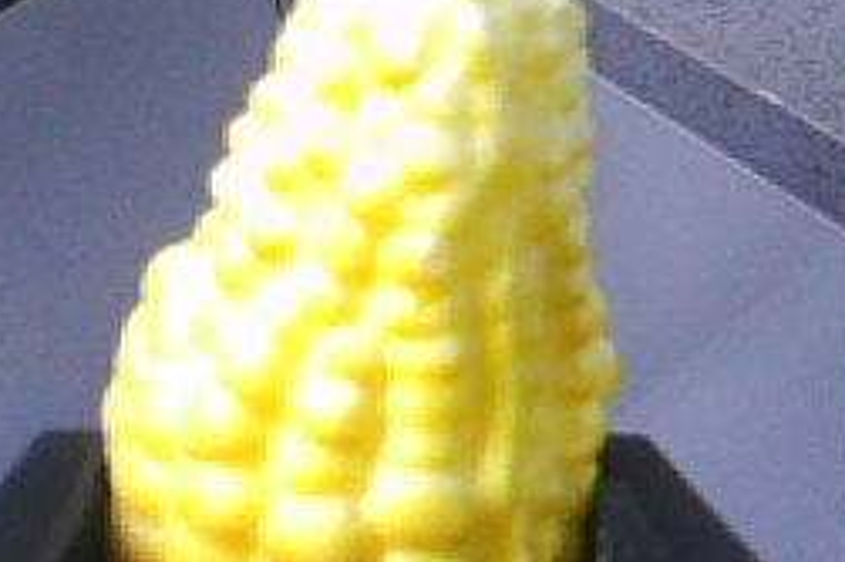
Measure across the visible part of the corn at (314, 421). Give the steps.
Physical size ≈ 3.3 cm
Opposite edges: (107, 414), (605, 433)
Apparent size = sqrt((605 - 107)^2 + (433 - 414)^2) = 498 px
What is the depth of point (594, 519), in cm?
11.1
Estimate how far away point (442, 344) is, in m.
0.099
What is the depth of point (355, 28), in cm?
9.9
